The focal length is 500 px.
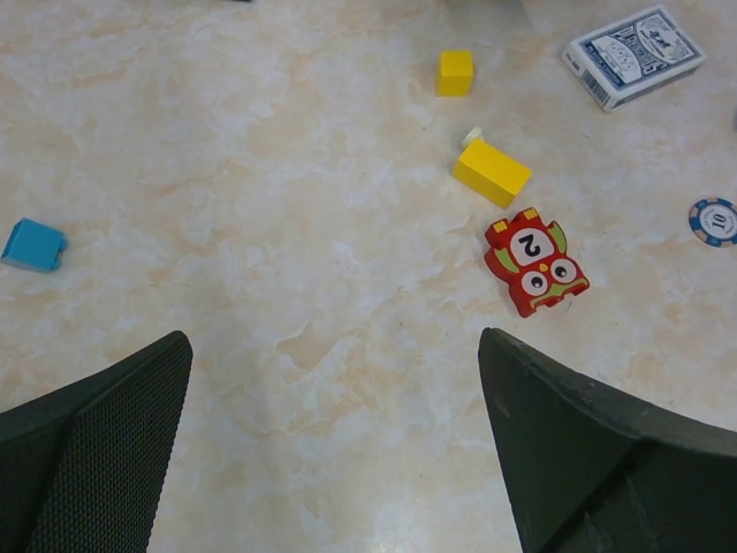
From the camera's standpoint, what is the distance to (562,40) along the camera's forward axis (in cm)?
44.2

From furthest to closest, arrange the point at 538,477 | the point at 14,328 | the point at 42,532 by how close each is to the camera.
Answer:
the point at 14,328 → the point at 538,477 → the point at 42,532

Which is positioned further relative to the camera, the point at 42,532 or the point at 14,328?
the point at 14,328

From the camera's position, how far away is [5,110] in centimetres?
40.5

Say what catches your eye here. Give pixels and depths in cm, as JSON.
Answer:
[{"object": "marbled table", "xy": [298, 138], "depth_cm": 40.4}]

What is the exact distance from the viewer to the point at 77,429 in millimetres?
80

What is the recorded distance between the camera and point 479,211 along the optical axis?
1.272ft

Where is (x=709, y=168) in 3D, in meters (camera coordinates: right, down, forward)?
(0.267, -0.084, 0.406)

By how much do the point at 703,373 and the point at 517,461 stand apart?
0.306 m

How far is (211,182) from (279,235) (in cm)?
7.3

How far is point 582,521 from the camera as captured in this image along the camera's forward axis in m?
0.090

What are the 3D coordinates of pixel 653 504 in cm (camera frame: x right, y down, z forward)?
(3.9, 3.1, 7.1)

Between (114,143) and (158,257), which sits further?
(114,143)

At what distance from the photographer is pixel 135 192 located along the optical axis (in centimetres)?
38.4

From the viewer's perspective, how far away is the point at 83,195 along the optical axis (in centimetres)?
38.2

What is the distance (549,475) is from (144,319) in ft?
1.051

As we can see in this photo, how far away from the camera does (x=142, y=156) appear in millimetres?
395

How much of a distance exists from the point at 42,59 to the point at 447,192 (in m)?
0.378
